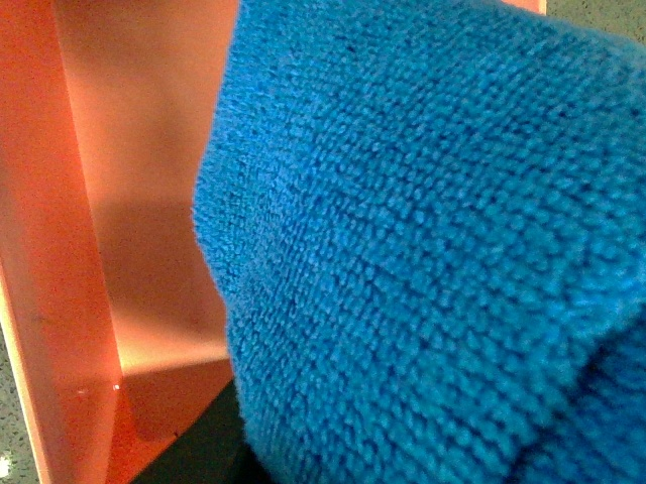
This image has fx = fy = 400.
towel (x, y) - [424, 253]
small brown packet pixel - Small brown packet not found
the point at [286, 293] range from camera - 0.070 meters
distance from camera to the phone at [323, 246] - Phone not found
